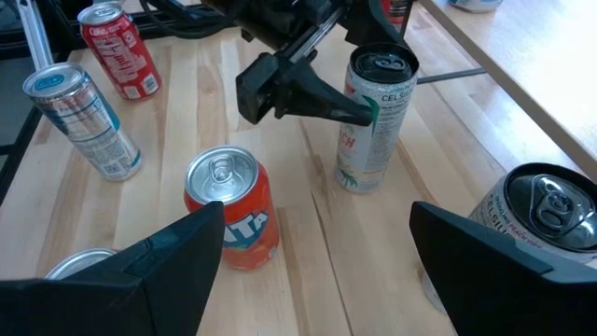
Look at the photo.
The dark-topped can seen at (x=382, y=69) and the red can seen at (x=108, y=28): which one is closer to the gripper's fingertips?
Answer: dark-topped can
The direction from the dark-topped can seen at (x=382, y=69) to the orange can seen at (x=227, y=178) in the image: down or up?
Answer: down
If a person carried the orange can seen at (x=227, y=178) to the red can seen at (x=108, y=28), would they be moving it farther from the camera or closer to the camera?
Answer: farther
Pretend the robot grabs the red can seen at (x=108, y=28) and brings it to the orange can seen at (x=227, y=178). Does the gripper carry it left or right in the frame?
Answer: right
